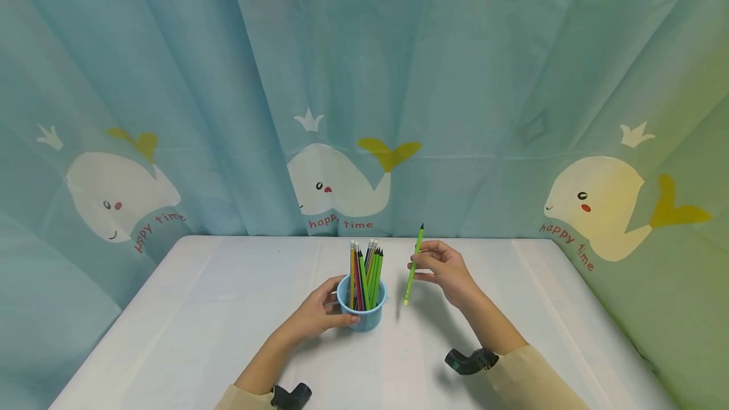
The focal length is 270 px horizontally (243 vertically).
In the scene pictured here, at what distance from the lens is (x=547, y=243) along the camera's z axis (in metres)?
0.687

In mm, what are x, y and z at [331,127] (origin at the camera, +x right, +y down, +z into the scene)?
(-62, -157, 497)

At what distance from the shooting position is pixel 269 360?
385 millimetres

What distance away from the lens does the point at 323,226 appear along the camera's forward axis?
2.277 ft

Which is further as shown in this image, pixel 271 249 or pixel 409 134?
pixel 271 249

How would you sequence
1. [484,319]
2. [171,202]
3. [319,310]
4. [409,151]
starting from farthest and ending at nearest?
[171,202] → [409,151] → [319,310] → [484,319]

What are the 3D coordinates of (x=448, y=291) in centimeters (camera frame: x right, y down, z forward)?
(13.7, 16.0, 44.1)

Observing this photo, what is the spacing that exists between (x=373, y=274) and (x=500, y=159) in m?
0.339

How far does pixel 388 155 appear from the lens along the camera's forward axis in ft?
1.687

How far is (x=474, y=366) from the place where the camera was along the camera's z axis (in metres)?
0.389

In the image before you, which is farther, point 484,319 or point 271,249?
point 271,249

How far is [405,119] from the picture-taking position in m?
0.459

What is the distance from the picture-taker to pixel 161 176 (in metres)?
0.589

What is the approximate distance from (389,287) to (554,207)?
0.434 m

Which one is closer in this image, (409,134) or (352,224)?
(409,134)

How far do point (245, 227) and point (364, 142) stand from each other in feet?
1.338

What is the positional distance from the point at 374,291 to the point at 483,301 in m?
0.189

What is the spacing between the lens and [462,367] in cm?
39.3

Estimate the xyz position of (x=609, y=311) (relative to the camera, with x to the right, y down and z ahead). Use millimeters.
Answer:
(491, 241, 540)

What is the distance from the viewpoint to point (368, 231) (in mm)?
694

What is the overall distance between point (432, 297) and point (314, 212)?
13.39 inches

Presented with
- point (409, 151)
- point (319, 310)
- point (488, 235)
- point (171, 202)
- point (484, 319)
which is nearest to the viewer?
point (484, 319)

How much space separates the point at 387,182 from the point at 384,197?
0.164 ft
